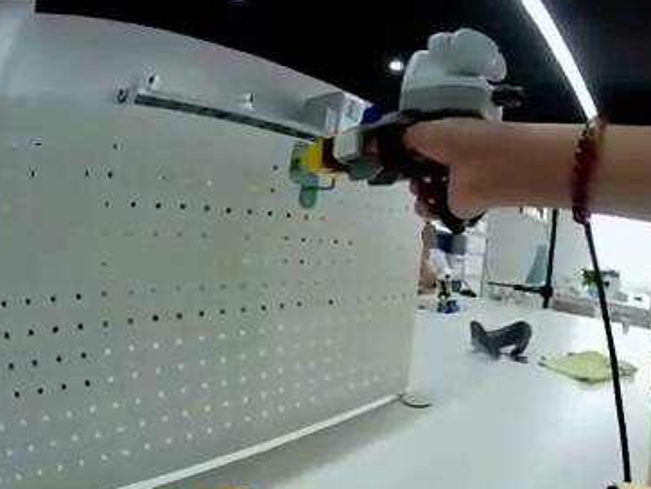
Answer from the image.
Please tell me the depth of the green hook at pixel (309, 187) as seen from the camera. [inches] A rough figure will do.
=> About 18 inches.
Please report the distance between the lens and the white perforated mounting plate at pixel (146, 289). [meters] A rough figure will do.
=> About 0.33 meters.
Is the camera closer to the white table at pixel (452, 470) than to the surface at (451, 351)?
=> Yes.
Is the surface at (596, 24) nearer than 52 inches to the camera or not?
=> No.
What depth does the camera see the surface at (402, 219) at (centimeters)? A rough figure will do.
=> About 58 centimeters.
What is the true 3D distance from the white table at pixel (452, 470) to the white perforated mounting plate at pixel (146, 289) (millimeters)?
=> About 390 millimeters.
